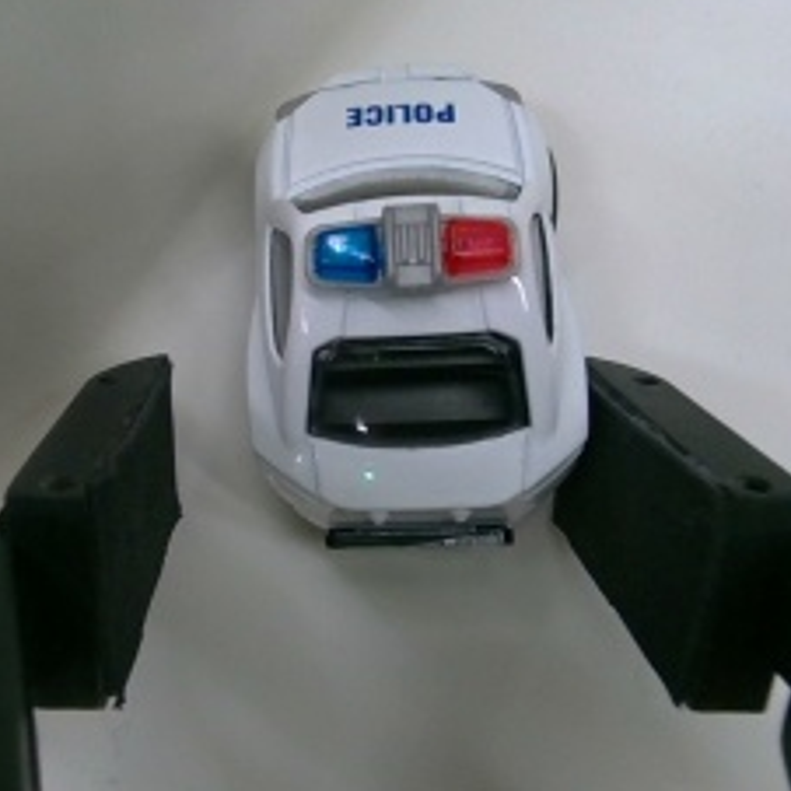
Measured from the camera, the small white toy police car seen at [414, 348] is 8.2 centimetres away.
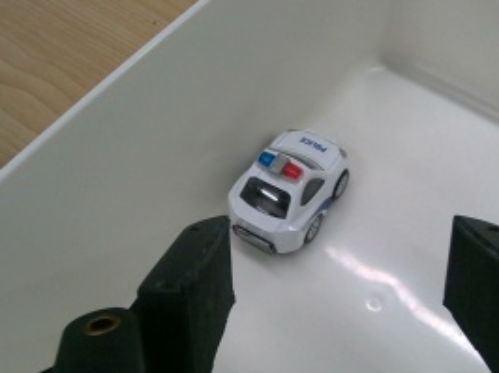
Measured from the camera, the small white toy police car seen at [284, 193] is 17.6 centimetres away.
